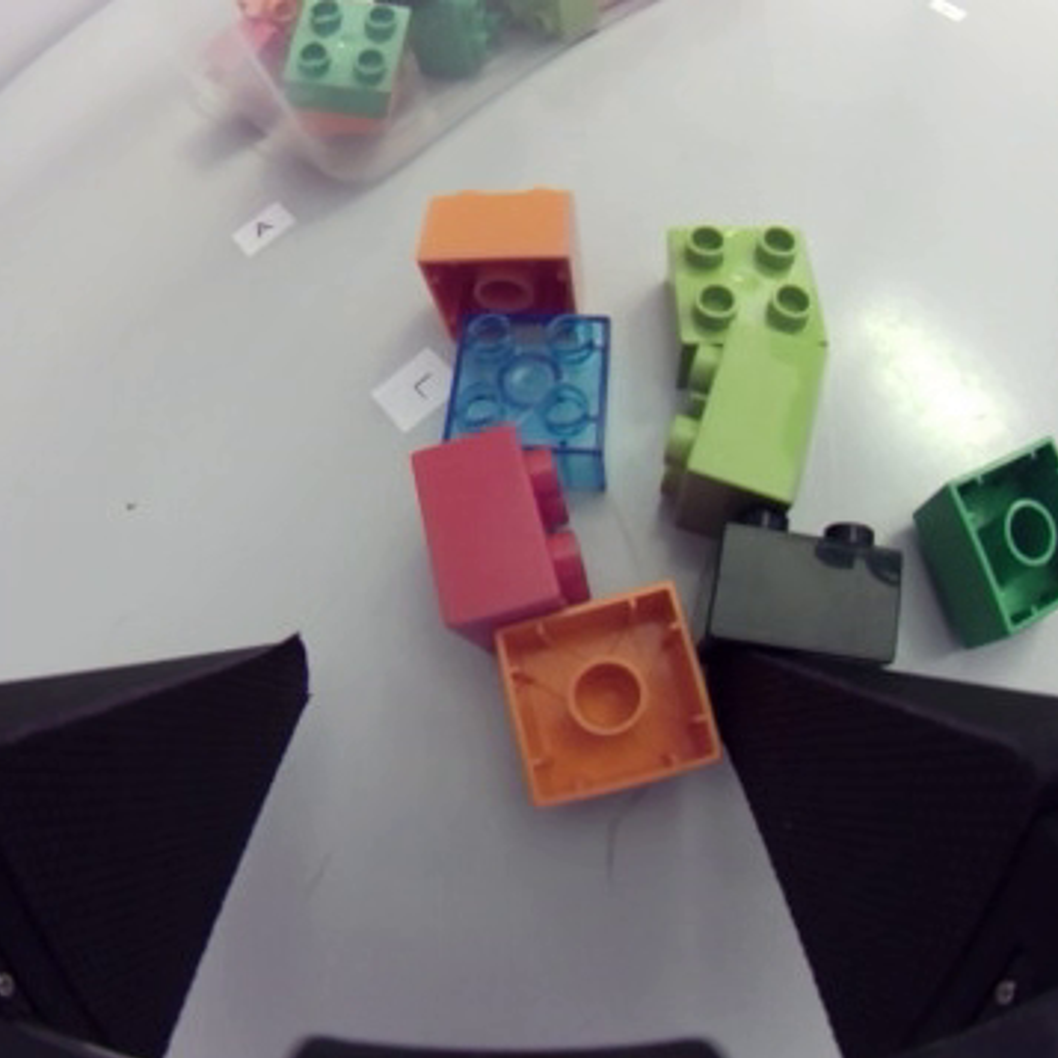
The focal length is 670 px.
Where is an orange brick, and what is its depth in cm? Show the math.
Position in the image: (609, 706)
Endpoints: (513, 722), (698, 670)
Span in pixels = √((698 - 513)² + (722 - 670)²) = 192 px
True span ≈ 3.1 cm
Distance from the camera = focal length · true span / span in pixels = 670 · 3.1 / 192 = 10.8 cm
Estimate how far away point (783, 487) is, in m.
0.102
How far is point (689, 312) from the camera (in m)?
0.130
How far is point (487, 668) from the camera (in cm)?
13.1
